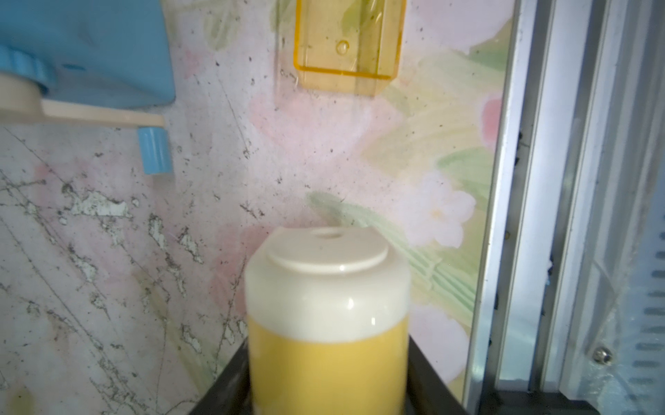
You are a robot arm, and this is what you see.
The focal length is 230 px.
1. Of the two, the spot at pixel (544, 74) and the spot at pixel (217, 395), which is closest to the camera?
the spot at pixel (217, 395)
2. Work out how far the spot at pixel (510, 124) is from the spot at pixel (211, 138). A rough figure will do.
approx. 17 centimetres
3. Find the depth of the spot at pixel (113, 18). A rough figure will do.
approx. 8 centimetres
4. In this picture, how far from the camera is the spot at pixel (211, 138)? A rough figure will do.
approx. 13 centimetres
5. In the actual world, the spot at pixel (113, 18) is how far from the spot at pixel (217, 395)? A rough figure will do.
approx. 12 centimetres
6. How far is the spot at pixel (510, 124) from where the picture was taken? A rough figure will do.
approx. 13 centimetres
